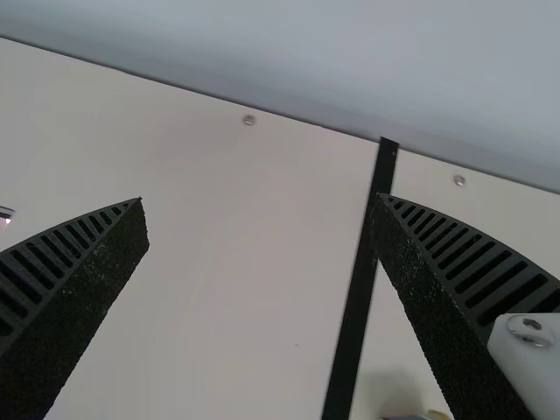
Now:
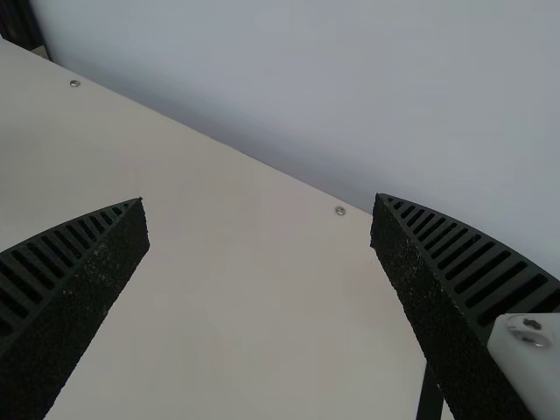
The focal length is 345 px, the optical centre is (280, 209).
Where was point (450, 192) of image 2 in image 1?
[385, 80]
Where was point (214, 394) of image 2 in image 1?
[130, 351]
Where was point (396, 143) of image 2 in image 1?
[307, 30]
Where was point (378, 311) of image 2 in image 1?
[309, 233]
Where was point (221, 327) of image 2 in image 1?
[131, 281]
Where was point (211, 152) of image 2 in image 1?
[102, 86]
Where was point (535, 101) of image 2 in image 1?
out of view
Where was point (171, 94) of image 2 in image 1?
[44, 21]
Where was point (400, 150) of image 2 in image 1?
[313, 37]
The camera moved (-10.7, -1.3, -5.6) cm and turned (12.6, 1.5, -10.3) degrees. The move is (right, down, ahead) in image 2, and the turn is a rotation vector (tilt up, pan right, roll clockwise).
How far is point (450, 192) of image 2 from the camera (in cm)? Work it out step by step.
Match in image 1: (385, 80)
Lens distortion: small
Without the rotation = (385, 80) rotated by (-12.6, -1.5, 10.3) degrees = (384, 180)
Parallax in x = 384 - 450 = -66 px
Pixels from centre = 384 - 280 = 104 px
Depth = (focal length · move right - pixels from centre · move ahead) / parallax = (345 · (-10.7) - 104 · (-5.6)) / (-66) = (-3691.5 - (-582.4)) / (-66) = -3109.1 / (-66) = 47.1 cm
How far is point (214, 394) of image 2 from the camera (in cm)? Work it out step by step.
Match in image 1: (130, 351)
Lens distortion: small
Without the rotation = (130, 351) rotated by (-12.6, -1.5, 10.3) degrees = (67, 417)
Parallax in x = 67 - 214 = -147 px
Pixels from centre = 67 - 280 = -213 px
Depth = (focal length · move right - pixels from centre · move ahead) / parallax = (345 · (-10.7) - (-213) · (-5.6)) / (-147) = (-3691.5 - 1192.8) / (-147) = -4884.3 / (-147) = 33.2 cm
